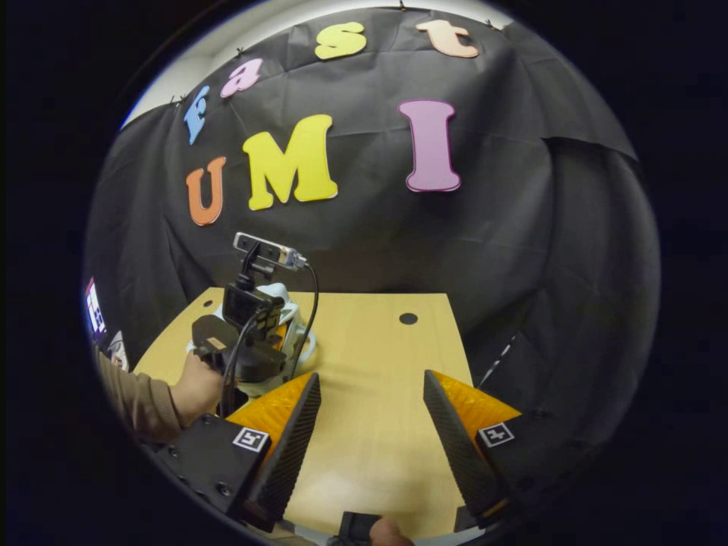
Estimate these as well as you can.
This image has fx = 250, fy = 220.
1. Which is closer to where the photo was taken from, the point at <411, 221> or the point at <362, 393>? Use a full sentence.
Of the point at <411, 221> and the point at <362, 393>, the lower depth value goes to the point at <362, 393>.
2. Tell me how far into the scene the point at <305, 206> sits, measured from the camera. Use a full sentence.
Measured from the camera, the point at <305, 206> is 0.799 m away.
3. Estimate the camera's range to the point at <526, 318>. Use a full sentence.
In camera coordinates, the point at <526, 318> has a depth of 0.894 m.
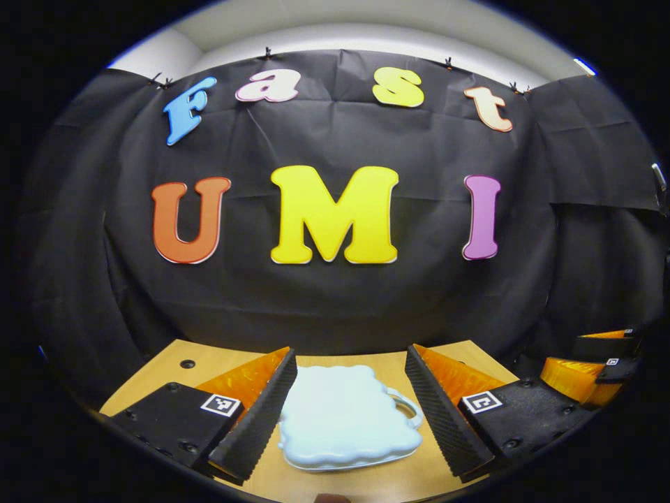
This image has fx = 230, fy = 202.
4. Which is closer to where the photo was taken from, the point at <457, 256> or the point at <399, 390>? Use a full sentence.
Of the point at <457, 256> and the point at <399, 390>, the lower depth value goes to the point at <399, 390>.
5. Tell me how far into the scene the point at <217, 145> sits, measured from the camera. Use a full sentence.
Measured from the camera, the point at <217, 145> is 0.541 m away.
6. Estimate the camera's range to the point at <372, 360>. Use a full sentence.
In camera coordinates, the point at <372, 360> has a depth of 0.580 m.
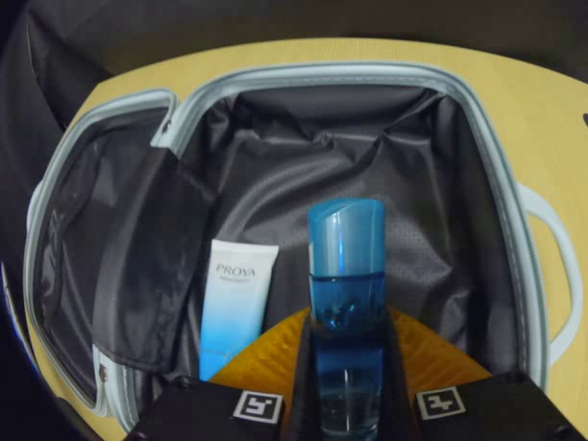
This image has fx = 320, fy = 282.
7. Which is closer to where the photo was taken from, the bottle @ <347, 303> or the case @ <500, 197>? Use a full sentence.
Of the bottle @ <347, 303> and the case @ <500, 197>, the lower depth value goes to the bottle.
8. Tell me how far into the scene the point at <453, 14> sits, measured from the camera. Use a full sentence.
Measured from the camera, the point at <453, 14> is 0.374 m away.
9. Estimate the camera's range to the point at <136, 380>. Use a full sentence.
In camera coordinates, the point at <136, 380> has a depth of 0.180 m.
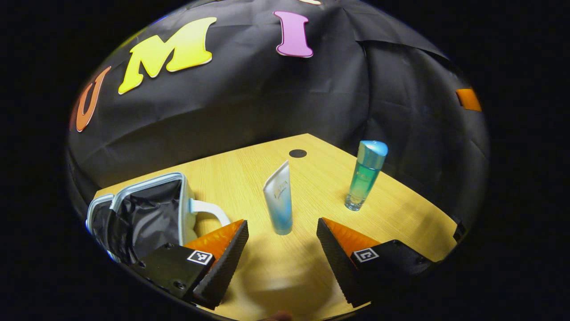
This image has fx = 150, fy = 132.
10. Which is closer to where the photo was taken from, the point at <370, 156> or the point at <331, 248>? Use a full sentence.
Of the point at <370, 156> and the point at <331, 248>, the lower depth value goes to the point at <331, 248>.
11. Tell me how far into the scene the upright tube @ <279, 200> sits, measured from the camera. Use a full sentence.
Measured from the camera, the upright tube @ <279, 200> is 0.141 m away.
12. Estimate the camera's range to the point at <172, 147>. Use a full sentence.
In camera coordinates, the point at <172, 147> has a depth of 0.339 m.
